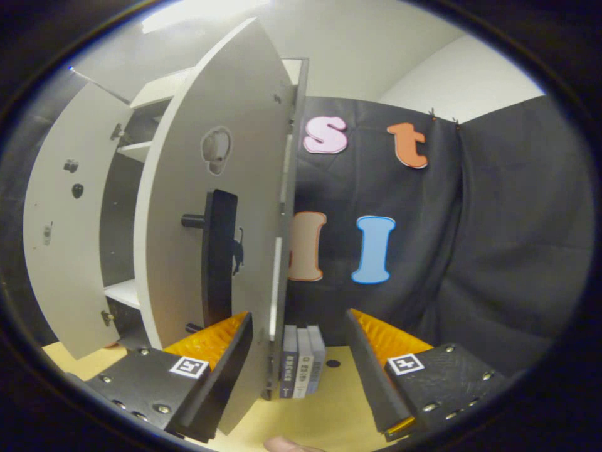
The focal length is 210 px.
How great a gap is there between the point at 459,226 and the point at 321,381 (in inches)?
36.82

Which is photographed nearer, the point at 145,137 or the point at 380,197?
the point at 145,137

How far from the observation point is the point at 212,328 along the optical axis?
0.341 feet

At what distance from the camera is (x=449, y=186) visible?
718 mm

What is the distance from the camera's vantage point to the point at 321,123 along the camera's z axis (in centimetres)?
82.1

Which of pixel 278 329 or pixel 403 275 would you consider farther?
pixel 403 275

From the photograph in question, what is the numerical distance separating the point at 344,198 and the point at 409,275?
18.90 inches

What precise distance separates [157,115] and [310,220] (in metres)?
0.719

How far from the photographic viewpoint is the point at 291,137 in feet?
1.164

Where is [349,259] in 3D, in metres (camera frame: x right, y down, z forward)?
(0.200, 0.155, 0.796)

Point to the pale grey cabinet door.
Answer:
(179, 180)

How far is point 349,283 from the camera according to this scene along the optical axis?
2.608 feet

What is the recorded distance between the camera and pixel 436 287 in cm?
75.9

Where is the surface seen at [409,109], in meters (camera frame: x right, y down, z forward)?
(0.578, -0.705, 0.783)

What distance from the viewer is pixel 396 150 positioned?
2.547ft

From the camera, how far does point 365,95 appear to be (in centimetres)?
186.4

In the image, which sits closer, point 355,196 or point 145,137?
point 145,137

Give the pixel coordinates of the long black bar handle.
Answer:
(219,257)

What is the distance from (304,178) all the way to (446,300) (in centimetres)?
91.4
